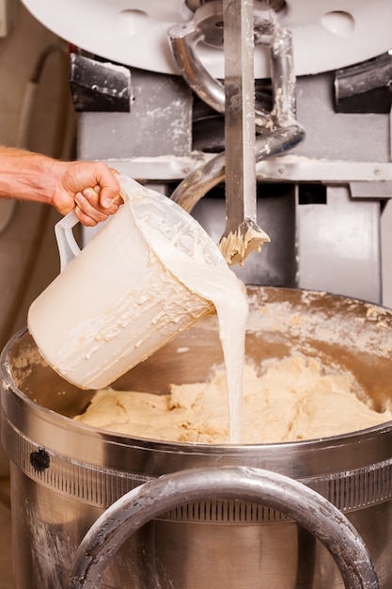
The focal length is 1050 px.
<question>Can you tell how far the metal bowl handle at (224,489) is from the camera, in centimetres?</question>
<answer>Approximately 110.5 cm.</answer>
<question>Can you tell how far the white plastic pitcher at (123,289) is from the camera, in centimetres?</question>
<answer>Approximately 125.0 cm.</answer>
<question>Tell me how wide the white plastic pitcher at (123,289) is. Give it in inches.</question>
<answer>Looks like 7.7 in.</answer>
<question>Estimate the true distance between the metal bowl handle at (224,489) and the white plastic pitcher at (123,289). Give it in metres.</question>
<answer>Approximately 0.282 m.</answer>
